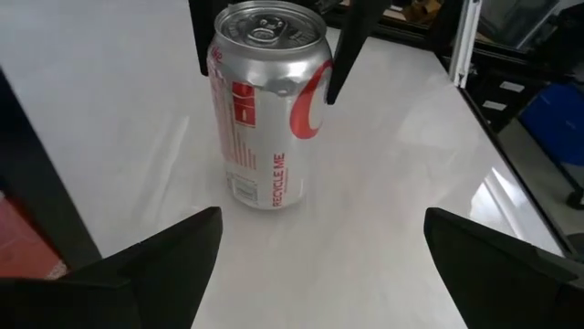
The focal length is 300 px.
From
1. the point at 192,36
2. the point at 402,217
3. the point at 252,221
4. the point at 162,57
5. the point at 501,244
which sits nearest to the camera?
the point at 501,244

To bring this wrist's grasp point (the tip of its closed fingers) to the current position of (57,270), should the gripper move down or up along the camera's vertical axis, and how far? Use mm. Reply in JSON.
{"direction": "down", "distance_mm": 20}

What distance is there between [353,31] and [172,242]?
0.125 m

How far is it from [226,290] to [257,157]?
84 millimetres

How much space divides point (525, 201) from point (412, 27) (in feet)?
1.254

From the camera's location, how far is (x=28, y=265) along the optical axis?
0.099m

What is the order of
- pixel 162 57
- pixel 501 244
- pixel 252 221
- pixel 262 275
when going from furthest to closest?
1. pixel 162 57
2. pixel 252 221
3. pixel 262 275
4. pixel 501 244

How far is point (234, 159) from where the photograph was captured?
6.95 inches

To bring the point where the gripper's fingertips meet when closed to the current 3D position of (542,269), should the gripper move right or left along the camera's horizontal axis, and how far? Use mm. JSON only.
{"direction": "right", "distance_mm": 42}

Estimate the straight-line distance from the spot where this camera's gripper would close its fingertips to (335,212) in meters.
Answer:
0.134

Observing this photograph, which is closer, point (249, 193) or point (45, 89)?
point (249, 193)

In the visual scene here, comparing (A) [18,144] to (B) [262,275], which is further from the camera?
(B) [262,275]

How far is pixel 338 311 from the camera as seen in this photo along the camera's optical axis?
0.188 metres

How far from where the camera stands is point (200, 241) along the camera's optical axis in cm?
8.7

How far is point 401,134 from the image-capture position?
336 millimetres

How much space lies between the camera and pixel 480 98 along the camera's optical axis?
23.32 inches

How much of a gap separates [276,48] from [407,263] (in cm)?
18.2

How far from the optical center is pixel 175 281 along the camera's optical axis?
0.074 metres

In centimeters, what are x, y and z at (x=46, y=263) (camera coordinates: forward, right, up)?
(10.5, -8.9, -3.4)

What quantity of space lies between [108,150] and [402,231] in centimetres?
24.6

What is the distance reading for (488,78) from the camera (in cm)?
56.1

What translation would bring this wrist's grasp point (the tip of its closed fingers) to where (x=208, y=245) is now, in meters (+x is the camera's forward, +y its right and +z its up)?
(-0.017, -0.037, -0.005)

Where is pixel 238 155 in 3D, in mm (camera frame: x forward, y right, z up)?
(171, -32, 7)

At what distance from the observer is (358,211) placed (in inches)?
9.71

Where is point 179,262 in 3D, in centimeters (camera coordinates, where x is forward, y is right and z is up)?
(7.5, -2.9, -2.4)

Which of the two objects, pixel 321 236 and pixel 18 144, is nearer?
pixel 18 144

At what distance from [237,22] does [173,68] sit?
21.5 cm
